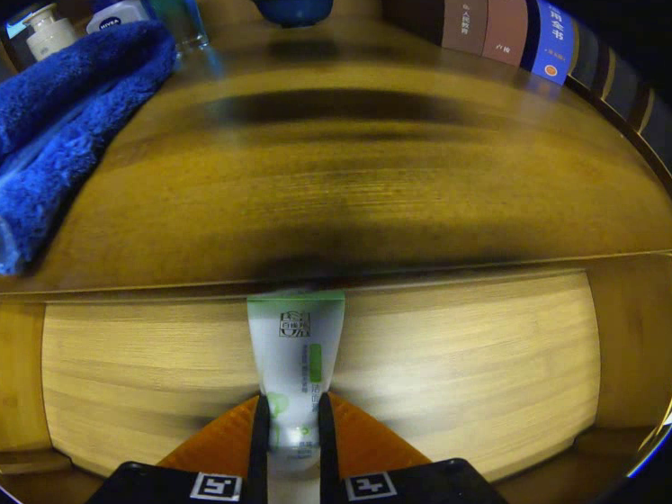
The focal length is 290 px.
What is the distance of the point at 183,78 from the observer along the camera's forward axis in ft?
0.423

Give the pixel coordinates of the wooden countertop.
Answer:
[362,179]

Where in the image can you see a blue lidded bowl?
(293,1)

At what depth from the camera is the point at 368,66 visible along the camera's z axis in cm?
12.9

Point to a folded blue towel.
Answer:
(30, 143)

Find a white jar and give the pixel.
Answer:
(117,13)

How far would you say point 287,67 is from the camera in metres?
0.128

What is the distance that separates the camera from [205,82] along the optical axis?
0.125 m

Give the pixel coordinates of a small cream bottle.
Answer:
(49, 31)

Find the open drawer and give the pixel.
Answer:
(479,368)

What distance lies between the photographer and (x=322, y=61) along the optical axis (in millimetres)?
131

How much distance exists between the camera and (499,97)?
125 mm
